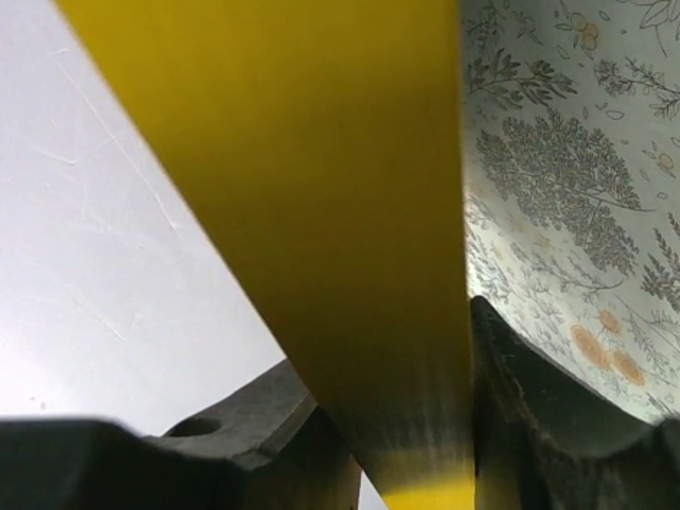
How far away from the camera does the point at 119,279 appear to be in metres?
0.63

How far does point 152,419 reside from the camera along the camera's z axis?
0.69 metres

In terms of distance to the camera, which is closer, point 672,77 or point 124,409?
point 672,77

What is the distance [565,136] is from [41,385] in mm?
541

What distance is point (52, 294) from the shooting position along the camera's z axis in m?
0.61

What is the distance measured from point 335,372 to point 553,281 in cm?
38.0

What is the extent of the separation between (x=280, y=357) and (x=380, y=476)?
0.60 metres

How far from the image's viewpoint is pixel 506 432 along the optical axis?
7.4 cm

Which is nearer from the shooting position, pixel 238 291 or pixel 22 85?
pixel 22 85

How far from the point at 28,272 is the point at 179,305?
136mm

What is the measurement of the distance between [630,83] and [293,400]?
8.96 inches

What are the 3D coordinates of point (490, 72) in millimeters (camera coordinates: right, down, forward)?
(88, -106, 351)

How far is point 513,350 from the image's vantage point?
0.10 m

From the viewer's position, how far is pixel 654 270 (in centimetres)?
31.1

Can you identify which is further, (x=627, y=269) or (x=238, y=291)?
(x=238, y=291)

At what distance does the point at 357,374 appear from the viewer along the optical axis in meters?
0.09

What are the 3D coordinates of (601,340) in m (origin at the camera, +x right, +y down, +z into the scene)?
(0.181, 0.059, 0.416)

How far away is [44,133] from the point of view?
56.3cm

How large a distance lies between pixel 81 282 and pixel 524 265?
1.339ft

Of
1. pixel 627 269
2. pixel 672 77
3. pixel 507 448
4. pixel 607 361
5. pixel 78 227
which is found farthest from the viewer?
pixel 78 227

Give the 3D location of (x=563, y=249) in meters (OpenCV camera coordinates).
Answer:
(0.145, -0.004, 0.391)

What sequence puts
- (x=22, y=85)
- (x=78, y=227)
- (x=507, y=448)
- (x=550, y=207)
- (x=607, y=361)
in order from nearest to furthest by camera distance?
(x=507, y=448) → (x=550, y=207) → (x=607, y=361) → (x=22, y=85) → (x=78, y=227)

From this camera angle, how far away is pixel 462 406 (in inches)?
3.89
